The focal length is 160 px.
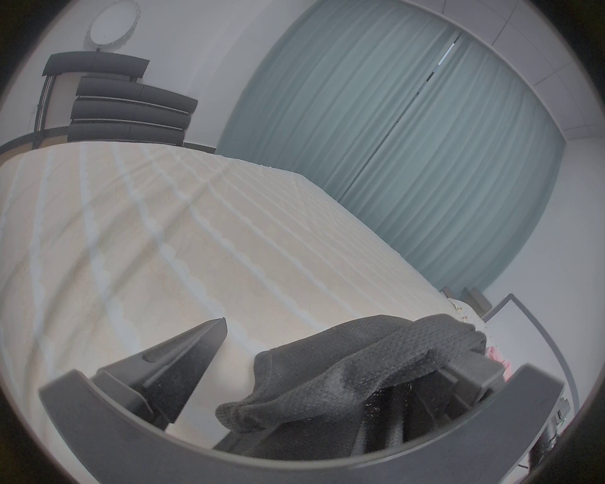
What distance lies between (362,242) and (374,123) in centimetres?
113.6

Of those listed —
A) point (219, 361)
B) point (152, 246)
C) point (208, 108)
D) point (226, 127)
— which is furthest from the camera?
point (226, 127)

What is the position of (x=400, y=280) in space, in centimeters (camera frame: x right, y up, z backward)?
(37.4, -14.7, -55.4)

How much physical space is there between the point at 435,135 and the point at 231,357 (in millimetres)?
1682

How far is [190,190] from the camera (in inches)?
9.99

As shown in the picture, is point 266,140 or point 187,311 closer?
point 187,311

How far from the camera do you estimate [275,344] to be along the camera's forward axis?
14.6 cm

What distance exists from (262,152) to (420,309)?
1.796 metres

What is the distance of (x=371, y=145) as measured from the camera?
1161 mm

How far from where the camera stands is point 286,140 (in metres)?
1.422

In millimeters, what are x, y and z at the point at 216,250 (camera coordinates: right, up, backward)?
(-110, -11, -196)

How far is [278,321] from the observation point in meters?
0.169

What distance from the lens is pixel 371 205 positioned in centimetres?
129.7

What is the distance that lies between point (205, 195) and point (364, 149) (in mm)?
1336

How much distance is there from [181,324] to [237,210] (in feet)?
0.738

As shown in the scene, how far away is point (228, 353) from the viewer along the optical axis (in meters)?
0.116

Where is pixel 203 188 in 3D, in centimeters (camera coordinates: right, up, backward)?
(-19.4, 10.6, -28.5)

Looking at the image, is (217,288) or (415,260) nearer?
(217,288)

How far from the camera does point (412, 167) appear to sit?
3.552 feet

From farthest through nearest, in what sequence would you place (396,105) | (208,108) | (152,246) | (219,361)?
(208,108), (396,105), (152,246), (219,361)

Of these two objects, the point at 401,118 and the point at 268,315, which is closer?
the point at 268,315

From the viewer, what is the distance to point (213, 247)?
0.641 ft

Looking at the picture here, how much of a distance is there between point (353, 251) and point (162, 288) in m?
0.467
